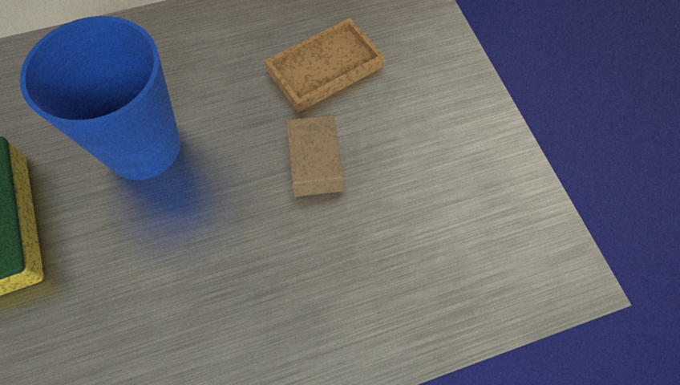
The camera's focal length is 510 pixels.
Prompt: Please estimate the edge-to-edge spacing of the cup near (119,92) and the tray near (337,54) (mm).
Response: 83 millimetres

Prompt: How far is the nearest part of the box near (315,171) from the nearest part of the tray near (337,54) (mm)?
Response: 20 millimetres

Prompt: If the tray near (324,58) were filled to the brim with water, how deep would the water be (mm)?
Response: 8 millimetres

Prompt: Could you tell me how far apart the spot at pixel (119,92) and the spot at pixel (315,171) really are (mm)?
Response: 152 millimetres

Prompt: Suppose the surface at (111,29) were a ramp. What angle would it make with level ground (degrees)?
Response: 83 degrees

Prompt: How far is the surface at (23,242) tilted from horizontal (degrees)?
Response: 90 degrees

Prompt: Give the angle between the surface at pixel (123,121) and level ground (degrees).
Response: 83 degrees

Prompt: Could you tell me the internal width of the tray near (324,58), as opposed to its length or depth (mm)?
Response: 42 millimetres

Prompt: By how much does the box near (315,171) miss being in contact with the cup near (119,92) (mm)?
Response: 77 millimetres

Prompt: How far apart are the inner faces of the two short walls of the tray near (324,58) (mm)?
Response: 74 millimetres

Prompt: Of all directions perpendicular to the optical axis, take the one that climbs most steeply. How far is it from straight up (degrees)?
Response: 65 degrees

